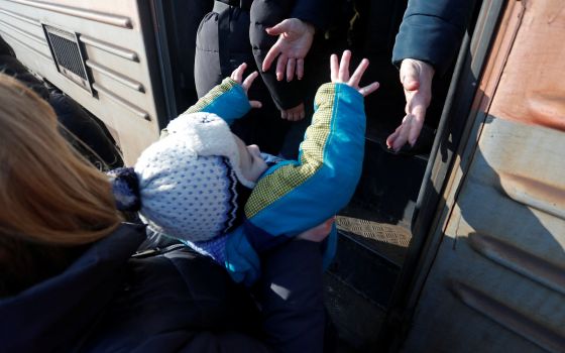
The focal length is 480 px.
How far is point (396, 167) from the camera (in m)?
1.170
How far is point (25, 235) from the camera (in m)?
0.475
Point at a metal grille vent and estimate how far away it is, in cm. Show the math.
Location: (68, 55)
Edge pixels: (49, 25), (91, 93)
Apparent span = √((91 − 49)² + (93 − 25)²) = 80 px
Real span ≈ 28.0 cm
Distance from the camera = focal length × real span / apparent span = 480 × 28.0 / 80 = 168.0 cm
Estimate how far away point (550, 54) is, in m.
0.601
